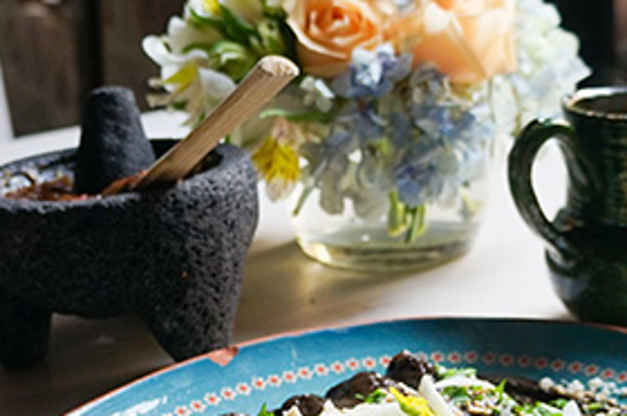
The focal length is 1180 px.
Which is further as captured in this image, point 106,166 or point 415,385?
point 106,166

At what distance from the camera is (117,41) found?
101 inches

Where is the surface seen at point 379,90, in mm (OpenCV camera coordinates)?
(48, -86, 879)

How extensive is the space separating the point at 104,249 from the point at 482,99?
33 cm

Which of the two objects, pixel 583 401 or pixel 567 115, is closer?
pixel 583 401

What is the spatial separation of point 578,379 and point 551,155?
553 mm

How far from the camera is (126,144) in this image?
0.85 m

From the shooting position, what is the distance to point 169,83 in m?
0.94

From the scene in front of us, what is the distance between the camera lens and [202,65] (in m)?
0.92

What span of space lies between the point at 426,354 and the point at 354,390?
129 millimetres

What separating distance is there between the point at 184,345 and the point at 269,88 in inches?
7.3

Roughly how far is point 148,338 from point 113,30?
179cm

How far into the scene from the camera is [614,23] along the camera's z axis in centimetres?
160

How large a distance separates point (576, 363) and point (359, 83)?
0.26 meters

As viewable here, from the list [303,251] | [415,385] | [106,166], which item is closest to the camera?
[415,385]

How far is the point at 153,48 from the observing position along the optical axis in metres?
0.94

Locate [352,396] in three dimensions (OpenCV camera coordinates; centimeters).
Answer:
(2, 10, 65)

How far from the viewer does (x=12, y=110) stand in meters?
3.44

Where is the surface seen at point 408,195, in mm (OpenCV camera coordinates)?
(71, -9, 895)

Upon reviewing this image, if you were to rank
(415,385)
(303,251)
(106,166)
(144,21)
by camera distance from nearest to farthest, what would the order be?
(415,385) → (106,166) → (303,251) → (144,21)

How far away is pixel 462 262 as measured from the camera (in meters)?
0.99

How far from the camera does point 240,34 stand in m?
0.92

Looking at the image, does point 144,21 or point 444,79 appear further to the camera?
point 144,21
